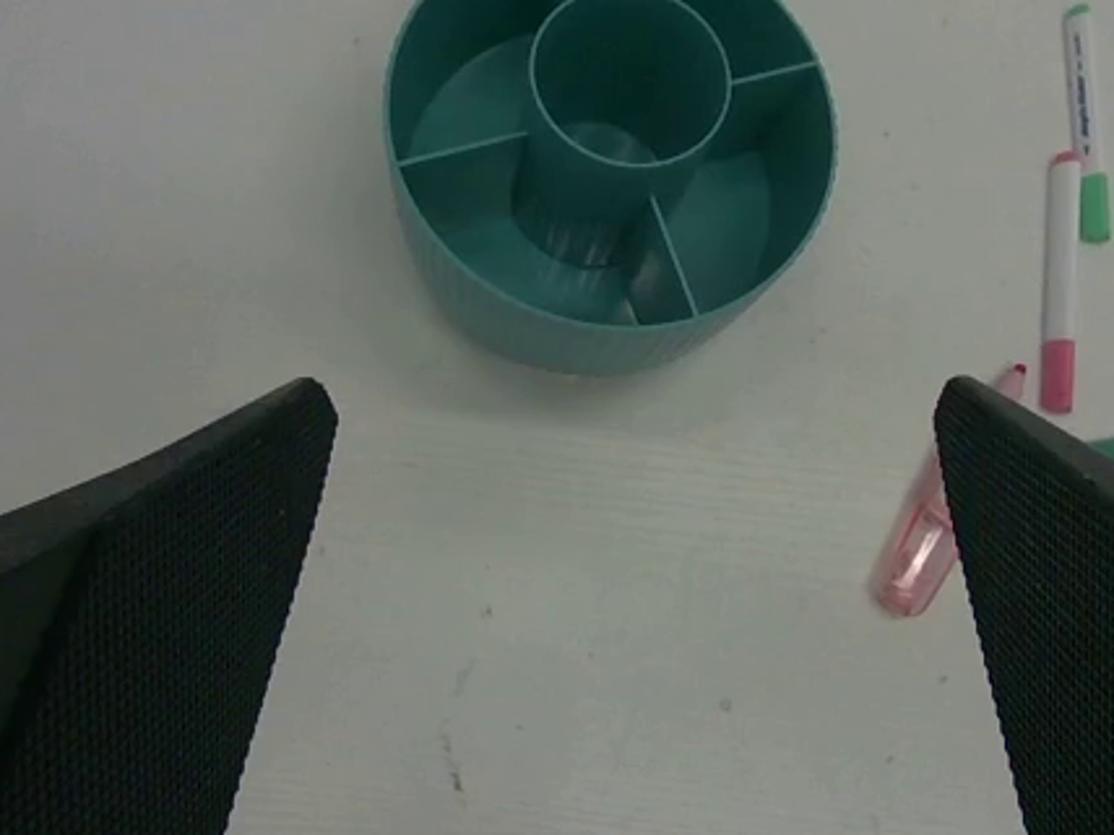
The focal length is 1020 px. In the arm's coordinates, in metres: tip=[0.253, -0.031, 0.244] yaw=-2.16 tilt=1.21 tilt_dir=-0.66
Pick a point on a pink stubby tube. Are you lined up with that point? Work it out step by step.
Pink stubby tube: at (917, 557)
Spot straight below the gripper: (523, 577)
Error right in the picture ≈ 0.149 m
Error up in the picture ≈ 0.009 m
Picture right, in the arm's axes = (cos(yaw), sin(yaw)) = (cos(-2.16), sin(-2.16)) = (-0.556, -0.831)
Picture up, in the arm's axes = (-sin(yaw), cos(yaw)) = (0.831, -0.556)
Move = error right × picture right + error up × picture up = 0.149 × (-0.556, -0.831) + 0.009 × (0.831, -0.556) = (-0.075, -0.129) m
Goal = tip + move = (0.253, -0.031) + (-0.075, -0.129) = (0.178, -0.160) m
Length of the move = √((-0.075)² + (-0.129)²) = 0.149 m
Lined up (within 0.02 m)? 0.149 ≥ 0.02, so no
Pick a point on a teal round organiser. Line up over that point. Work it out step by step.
Teal round organiser: at (612, 115)
Spot straight below the gripper: (523, 577)
Error right in the picture ≈ 0.022 m
Error up in the picture ≈ 0.160 m
Picture right, in the arm's axes = (cos(yaw), sin(yaw)) = (cos(-2.16), sin(-2.16)) = (-0.556, -0.831)
Picture up, in the arm's axes = (-sin(yaw), cos(yaw)) = (0.831, -0.556)
Move = error right × picture right + error up × picture up = 0.022 × (-0.556, -0.831) + 0.160 × (0.831, -0.556) = (0.121, -0.107) m
Goal = tip + move = (0.253, -0.031) + (0.121, -0.107) = (0.374, -0.138) m
Length of the move = √(0.121² + (-0.107)²) = 0.162 m
Lined up to begin with (within 0.02 m)? 0.162 ≥ 0.02, so no
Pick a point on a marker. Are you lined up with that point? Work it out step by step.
Marker: at (1073, 29)
Spot straight below the gripper: (523, 577)
Error right in the picture ≈ 0.253 m
Error up in the picture ≈ 0.260 m
Picture right, in the arm's axes = (cos(yaw), sin(yaw)) = (cos(-2.16), sin(-2.16)) = (-0.556, -0.831)
Picture up, in the arm's axes = (-sin(yaw), cos(yaw)) = (0.831, -0.556)
Move = error right × picture right + error up × picture up = 0.253 × (-0.556, -0.831) + 0.260 × (0.831, -0.556) = (0.075, -0.355) m
Goal = tip + move = (0.253, -0.031) + (0.075, -0.355) = (0.328, -0.386) m
Length of the move = √(0.075² + (-0.355)²) = 0.363 m
Lined up (within 0.02 m)? 0.363 ≥ 0.02, so no
